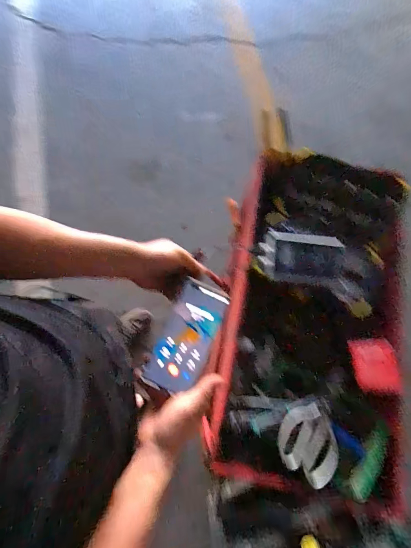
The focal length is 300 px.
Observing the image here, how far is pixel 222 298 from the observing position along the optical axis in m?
0.471

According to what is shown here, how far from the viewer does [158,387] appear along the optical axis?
429 mm

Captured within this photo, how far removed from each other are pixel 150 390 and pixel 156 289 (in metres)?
0.158

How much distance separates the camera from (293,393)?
0.599 meters

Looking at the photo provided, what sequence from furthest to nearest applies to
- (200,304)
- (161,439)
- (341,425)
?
(341,425) → (200,304) → (161,439)

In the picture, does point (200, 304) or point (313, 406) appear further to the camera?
point (313, 406)

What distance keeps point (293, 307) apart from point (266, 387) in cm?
16.9

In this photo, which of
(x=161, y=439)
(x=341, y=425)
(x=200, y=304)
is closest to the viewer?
(x=161, y=439)

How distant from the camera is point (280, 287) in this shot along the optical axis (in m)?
0.636

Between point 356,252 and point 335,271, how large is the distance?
0.058 meters

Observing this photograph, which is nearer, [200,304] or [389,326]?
[200,304]

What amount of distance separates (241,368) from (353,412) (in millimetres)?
218

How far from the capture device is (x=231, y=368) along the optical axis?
612 millimetres

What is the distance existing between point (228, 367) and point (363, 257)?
36.2 cm

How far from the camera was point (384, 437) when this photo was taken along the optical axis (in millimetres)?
579

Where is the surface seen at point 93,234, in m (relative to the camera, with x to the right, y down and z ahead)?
(-0.170, -0.059, 0.442)

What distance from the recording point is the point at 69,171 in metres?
0.601

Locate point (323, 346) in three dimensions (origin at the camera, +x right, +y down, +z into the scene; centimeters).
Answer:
(24.0, 14.6, 62.5)

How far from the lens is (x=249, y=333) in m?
0.632

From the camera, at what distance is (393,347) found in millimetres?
603

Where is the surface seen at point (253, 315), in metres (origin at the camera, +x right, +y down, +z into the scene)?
(0.102, 0.086, 0.637)

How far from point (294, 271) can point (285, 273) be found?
0.77 inches

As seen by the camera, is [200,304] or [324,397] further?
[324,397]
